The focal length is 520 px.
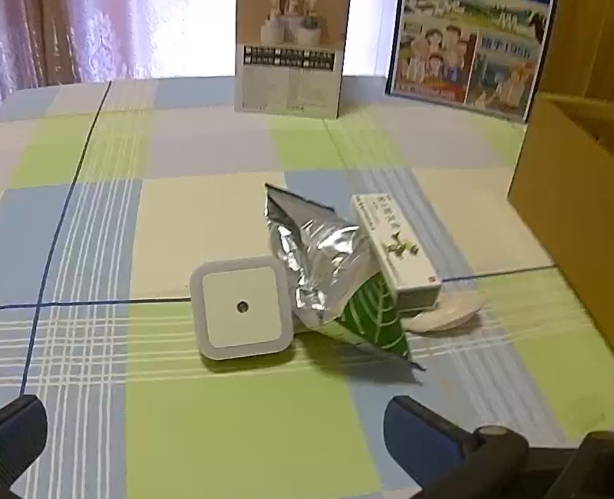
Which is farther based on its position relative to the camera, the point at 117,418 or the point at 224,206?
the point at 224,206

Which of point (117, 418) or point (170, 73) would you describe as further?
point (170, 73)

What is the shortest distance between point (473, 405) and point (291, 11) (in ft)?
1.469

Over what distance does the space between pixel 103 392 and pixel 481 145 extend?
21.08 inches

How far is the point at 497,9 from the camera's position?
0.616 metres

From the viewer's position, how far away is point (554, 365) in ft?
1.201

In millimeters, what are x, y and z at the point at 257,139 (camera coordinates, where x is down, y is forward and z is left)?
(-124, 574, 54)

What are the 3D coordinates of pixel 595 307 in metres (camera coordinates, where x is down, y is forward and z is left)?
(0.046, 0.403, -0.255)

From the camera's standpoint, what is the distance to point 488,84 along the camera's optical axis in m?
0.686

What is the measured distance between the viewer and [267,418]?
1.006 ft

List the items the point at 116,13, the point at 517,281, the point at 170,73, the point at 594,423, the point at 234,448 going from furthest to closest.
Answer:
the point at 170,73 → the point at 116,13 → the point at 517,281 → the point at 594,423 → the point at 234,448

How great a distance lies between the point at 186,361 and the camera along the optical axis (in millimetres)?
333

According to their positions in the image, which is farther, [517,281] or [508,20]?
[508,20]

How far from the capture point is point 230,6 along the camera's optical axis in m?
1.366

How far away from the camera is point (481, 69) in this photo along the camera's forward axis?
2.210 ft

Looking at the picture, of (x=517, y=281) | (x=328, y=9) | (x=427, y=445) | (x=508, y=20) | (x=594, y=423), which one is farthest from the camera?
(x=508, y=20)

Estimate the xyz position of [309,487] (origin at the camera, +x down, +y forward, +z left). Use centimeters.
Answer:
(13.4, 27.4, -0.5)

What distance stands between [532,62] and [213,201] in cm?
49.8

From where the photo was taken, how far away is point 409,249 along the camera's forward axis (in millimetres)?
406

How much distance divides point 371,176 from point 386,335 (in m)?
0.245

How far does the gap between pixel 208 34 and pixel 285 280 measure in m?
1.270

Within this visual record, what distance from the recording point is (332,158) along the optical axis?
0.560 m

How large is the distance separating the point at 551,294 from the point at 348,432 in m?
0.241
